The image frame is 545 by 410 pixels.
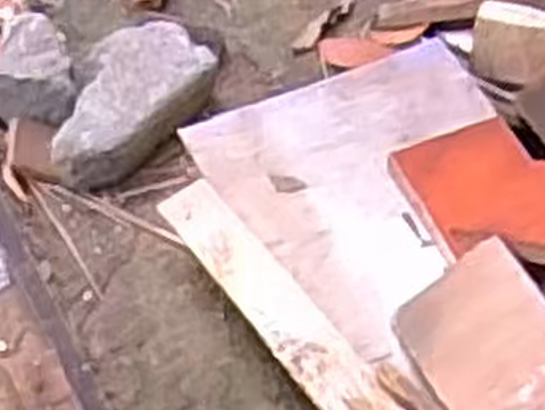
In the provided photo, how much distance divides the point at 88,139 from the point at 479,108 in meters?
0.36

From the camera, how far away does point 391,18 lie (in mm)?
1210

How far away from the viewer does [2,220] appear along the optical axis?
41.02 inches

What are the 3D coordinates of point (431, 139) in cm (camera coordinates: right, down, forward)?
(14.3, -5.9, 106.3)

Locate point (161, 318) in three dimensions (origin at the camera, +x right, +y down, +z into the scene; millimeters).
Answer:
(-100, 102, 1030)

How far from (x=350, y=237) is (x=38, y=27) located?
0.36m

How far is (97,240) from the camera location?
3.482 ft

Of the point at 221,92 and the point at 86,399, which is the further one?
the point at 221,92

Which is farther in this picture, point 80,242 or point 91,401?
point 80,242

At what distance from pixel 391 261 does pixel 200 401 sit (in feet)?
0.67

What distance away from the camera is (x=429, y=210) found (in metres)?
1.01

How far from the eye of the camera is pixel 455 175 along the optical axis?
3.378ft

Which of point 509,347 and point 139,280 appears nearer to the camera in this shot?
point 509,347

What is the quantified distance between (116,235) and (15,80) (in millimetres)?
174

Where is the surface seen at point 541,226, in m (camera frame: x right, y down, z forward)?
(0.211, 0.017, 0.935)

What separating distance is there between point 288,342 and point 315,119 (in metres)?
0.23

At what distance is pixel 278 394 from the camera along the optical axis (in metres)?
1.00

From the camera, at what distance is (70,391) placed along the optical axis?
3.022 feet

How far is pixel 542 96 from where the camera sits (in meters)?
1.08

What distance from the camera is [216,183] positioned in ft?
3.36

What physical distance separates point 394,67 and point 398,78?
1.6cm
